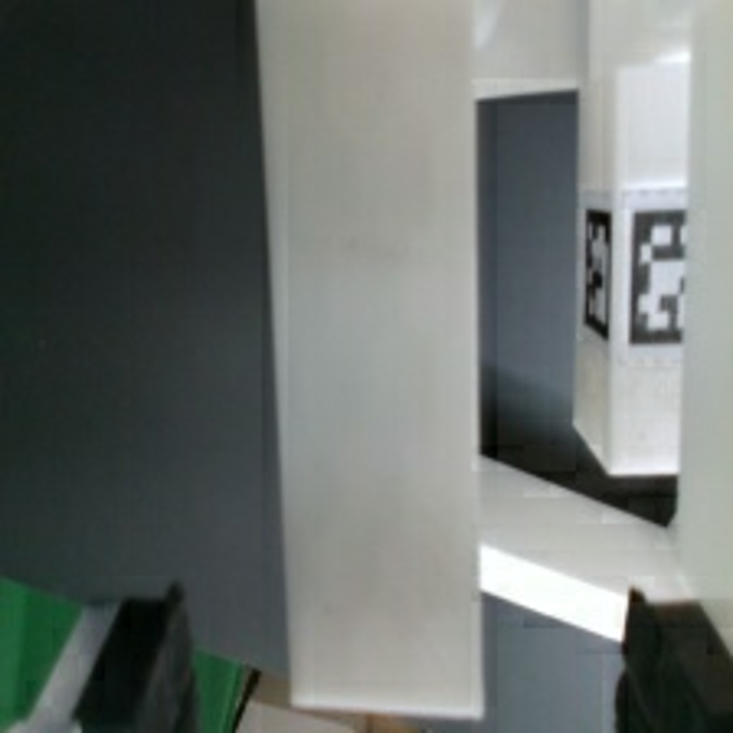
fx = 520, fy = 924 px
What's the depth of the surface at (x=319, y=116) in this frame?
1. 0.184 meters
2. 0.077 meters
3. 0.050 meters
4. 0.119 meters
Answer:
2.
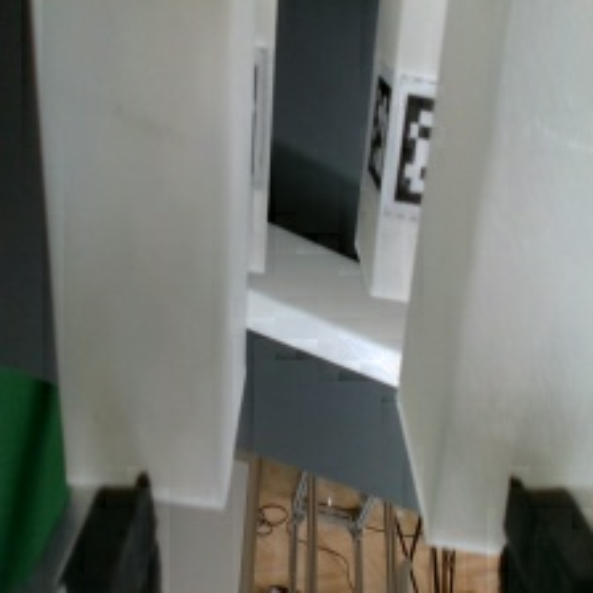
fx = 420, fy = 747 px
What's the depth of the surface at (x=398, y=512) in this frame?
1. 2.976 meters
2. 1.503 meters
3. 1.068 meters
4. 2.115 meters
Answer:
4.
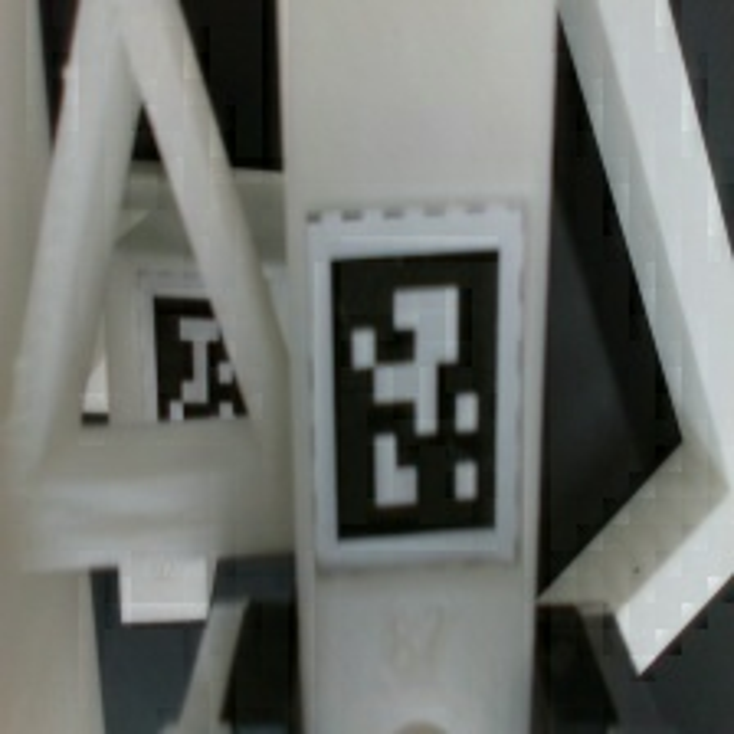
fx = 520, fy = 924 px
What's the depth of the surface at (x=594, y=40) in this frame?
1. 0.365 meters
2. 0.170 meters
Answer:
2.
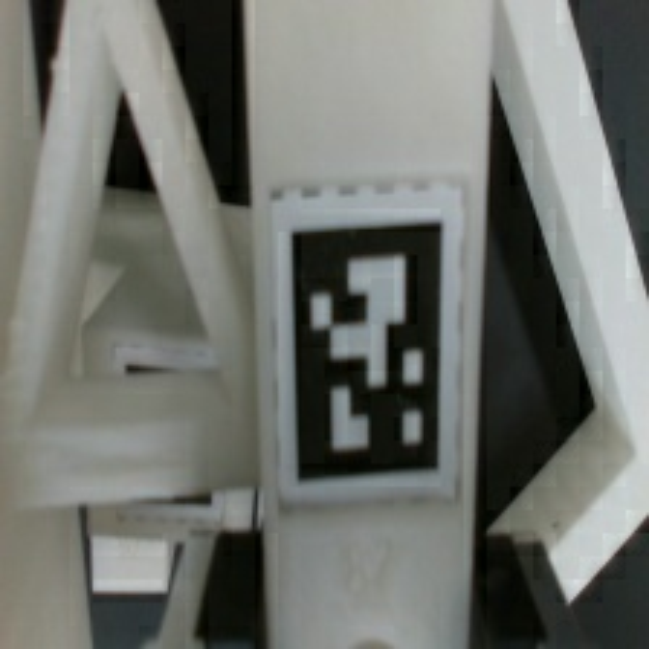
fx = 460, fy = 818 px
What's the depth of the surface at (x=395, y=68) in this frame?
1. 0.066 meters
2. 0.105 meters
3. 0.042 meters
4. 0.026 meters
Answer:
1.
